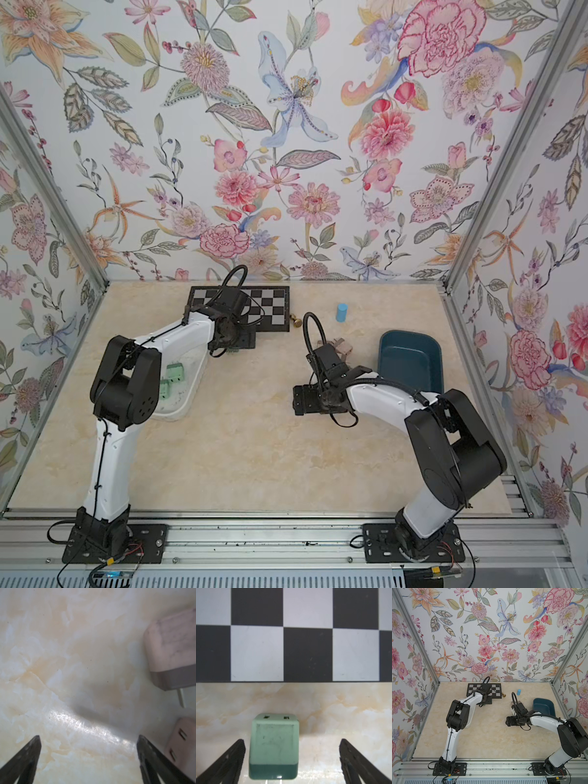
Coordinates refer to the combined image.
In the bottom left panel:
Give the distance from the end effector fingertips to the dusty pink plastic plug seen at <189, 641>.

Approximately 0.099 metres.

